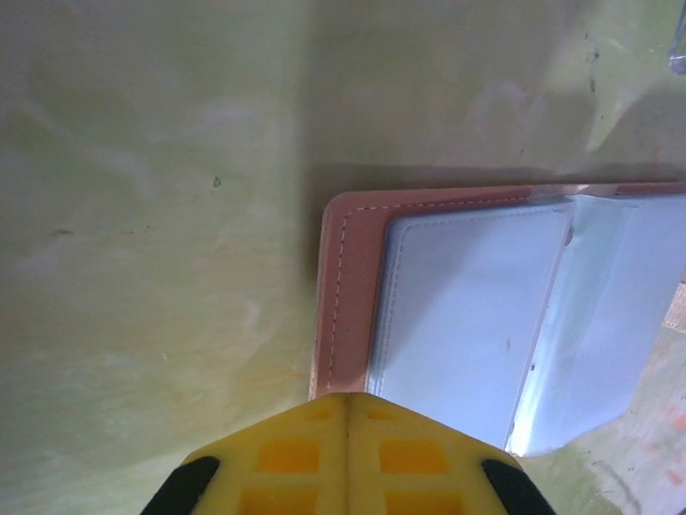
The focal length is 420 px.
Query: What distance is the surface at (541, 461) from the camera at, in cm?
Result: Estimated at 18.7 cm.
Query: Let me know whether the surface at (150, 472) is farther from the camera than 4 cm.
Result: Yes.
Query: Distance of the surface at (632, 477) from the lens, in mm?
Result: Maybe 271 mm.
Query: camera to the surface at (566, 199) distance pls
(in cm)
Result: 11.5 cm, roughly.
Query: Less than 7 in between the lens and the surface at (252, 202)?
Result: Yes.
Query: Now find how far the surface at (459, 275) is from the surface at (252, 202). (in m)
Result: 0.052 m or so.
